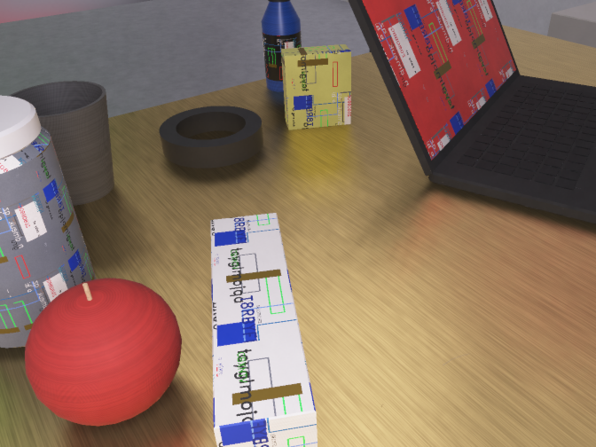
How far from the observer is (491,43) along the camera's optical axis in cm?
69.7

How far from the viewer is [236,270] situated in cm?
37.8

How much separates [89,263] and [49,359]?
124mm

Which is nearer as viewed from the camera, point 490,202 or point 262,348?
point 262,348

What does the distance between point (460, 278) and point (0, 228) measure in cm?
31.1

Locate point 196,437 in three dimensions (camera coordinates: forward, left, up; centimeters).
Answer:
(31.6, 5.7, -12.0)

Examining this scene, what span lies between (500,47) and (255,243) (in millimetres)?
498

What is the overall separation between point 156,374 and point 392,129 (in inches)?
17.16

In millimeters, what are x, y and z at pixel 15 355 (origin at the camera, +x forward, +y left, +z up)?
(377, 186, -87)

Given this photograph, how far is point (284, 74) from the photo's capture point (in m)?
0.63

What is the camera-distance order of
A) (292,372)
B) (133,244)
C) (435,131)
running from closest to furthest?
(292,372) < (133,244) < (435,131)

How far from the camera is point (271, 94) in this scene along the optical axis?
75.7 centimetres

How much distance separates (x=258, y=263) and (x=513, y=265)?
0.662 feet

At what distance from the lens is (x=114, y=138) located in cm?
65.6

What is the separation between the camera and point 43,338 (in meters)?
0.29

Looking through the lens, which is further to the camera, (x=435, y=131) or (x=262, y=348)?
(x=435, y=131)

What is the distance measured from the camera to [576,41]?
2155 millimetres

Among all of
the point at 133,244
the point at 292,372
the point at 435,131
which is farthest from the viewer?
the point at 435,131

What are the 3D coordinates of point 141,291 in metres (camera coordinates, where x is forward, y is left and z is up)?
(0.317, 0.088, -0.038)

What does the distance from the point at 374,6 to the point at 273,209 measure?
0.687 ft

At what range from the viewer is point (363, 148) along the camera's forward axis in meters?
0.61

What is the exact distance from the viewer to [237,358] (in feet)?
1.02
